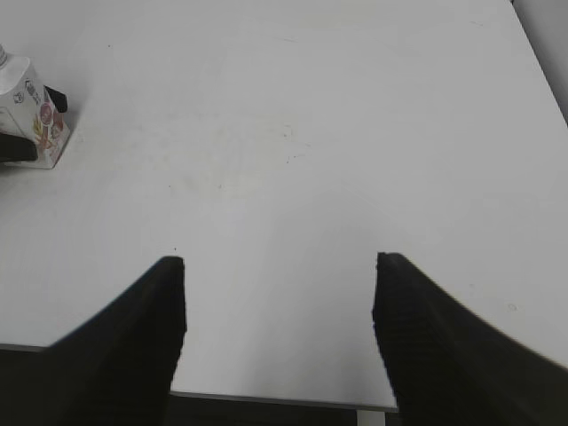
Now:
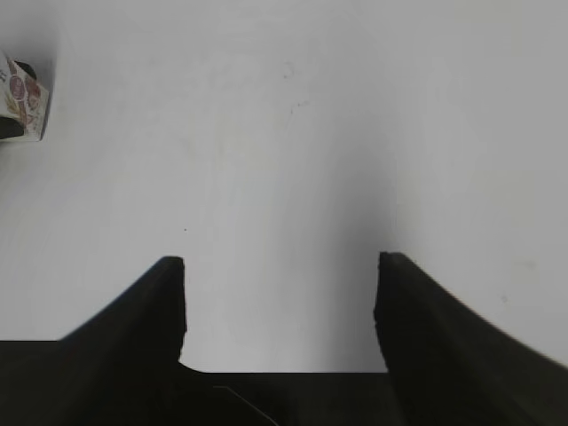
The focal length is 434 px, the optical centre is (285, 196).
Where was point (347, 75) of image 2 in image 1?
[340, 136]
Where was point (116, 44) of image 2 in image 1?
[139, 103]
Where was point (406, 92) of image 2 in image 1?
[393, 151]
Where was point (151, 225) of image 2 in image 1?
[144, 245]
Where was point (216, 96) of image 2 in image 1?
[223, 144]
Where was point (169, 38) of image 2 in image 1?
[186, 101]
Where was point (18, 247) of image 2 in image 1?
[4, 258]
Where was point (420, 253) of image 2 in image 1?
hidden
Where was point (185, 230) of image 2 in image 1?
[177, 251]
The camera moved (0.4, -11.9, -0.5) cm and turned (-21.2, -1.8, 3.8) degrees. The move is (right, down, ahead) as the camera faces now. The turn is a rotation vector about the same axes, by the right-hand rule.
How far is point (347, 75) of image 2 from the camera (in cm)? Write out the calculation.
Same point in image 1: (340, 136)
Lens distortion: small
Corrected for the turn = (340, 136) rotated by (21.2, 1.8, -3.8) degrees = (352, -51)
Parallax in y = -51 - 75 = -126 px
Pixels from centre = -51 - 196 = -247 px
Depth = (focal length * move down - pixels from centre * move ahead) / parallax = (434 * (-11.9) - (-247) * (-0.5)) / (-126) = (-5164.6 - 123.5) / (-126) = -5288.1 / (-126) = 42.0 cm
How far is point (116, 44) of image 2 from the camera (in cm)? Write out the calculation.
Same point in image 1: (139, 103)
Lens distortion: small
Corrected for the turn = (139, 103) rotated by (21.2, 1.8, -3.8) degrees = (119, -75)
Parallax in y = -75 - 44 = -119 px
Pixels from centre = -75 - 196 = -271 px
Depth = (focal length * move down - pixels from centre * move ahead) / parallax = (434 * (-11.9) - (-271) * (-0.5)) / (-119) = (-5164.6 - 135.5) / (-119) = -5300.1 / (-119) = 44.5 cm
